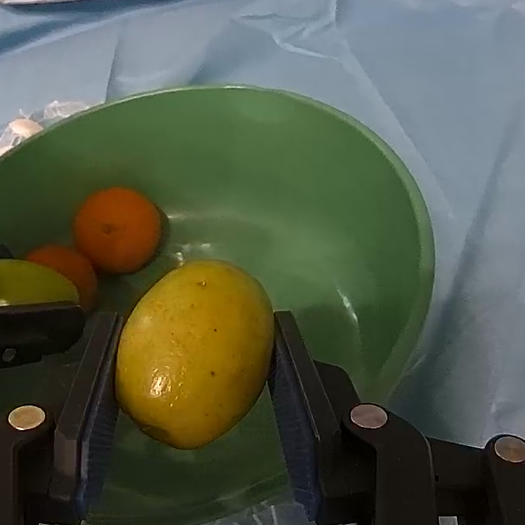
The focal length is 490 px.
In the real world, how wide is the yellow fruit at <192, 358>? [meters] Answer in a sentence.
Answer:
The true width of the yellow fruit at <192, 358> is 0.032 meters.
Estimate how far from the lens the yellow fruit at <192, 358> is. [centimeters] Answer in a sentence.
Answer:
From where the picture was taken, the yellow fruit at <192, 358> is about 9.2 centimeters away.
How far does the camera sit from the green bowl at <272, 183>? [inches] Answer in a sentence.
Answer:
The camera is separated from the green bowl at <272, 183> by 9.5 inches.
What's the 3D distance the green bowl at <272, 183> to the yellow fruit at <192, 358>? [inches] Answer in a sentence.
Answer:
The distance separating the green bowl at <272, 183> and the yellow fruit at <192, 358> is roughly 6.2 inches.
